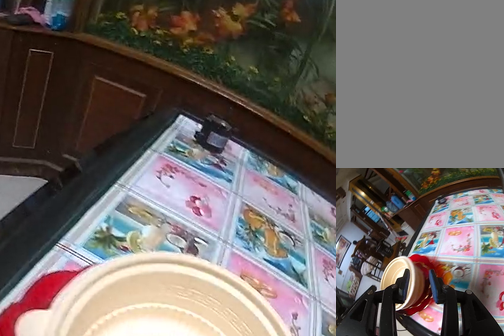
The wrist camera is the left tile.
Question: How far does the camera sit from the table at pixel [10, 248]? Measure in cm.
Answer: Its depth is about 28.2 cm.

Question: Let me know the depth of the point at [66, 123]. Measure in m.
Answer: Around 1.560 m.

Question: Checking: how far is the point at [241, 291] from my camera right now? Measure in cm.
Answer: Close to 20.2 cm.

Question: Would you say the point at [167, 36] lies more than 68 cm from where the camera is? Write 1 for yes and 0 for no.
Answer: 1

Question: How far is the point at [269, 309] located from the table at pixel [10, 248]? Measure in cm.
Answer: Approximately 21.4 cm.

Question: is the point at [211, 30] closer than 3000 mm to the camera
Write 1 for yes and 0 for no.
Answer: 1

